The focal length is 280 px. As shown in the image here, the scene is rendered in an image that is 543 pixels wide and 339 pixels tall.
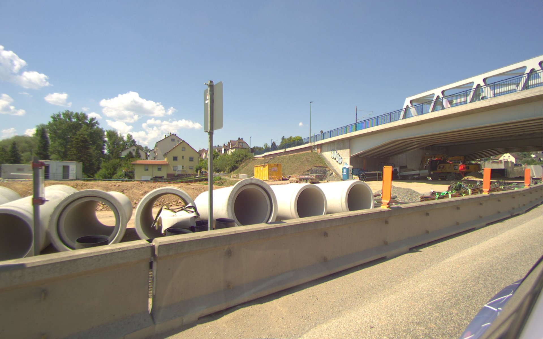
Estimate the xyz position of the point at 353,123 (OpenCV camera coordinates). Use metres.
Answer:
(13.17, -6.39, 43.37)

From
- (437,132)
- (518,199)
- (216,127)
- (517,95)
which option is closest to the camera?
(216,127)

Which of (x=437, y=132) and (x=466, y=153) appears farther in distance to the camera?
(x=466, y=153)

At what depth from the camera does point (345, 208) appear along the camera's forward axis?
278 inches

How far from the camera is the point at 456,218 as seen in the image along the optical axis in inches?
251

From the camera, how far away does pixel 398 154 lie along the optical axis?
5231 cm

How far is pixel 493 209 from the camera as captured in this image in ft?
25.8

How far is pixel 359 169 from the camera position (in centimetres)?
4647

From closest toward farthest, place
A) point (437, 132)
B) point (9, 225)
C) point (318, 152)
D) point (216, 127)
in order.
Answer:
point (216, 127)
point (9, 225)
point (437, 132)
point (318, 152)

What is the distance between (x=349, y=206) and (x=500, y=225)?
3.69 meters

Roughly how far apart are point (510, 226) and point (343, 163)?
134ft

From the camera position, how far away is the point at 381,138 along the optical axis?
136ft

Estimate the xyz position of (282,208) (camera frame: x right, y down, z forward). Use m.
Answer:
(0.37, 1.04, 7.16)

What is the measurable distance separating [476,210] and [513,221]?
1.72m

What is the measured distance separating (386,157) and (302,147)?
1735 centimetres

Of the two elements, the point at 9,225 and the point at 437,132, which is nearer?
the point at 9,225

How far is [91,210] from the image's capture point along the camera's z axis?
774cm

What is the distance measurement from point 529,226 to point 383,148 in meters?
39.5

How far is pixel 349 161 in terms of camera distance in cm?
4573

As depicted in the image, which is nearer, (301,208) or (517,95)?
(301,208)

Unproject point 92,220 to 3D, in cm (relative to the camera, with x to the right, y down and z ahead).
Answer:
(-475, 141, 760)

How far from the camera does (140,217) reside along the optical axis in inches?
418

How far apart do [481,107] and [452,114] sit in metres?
3.00
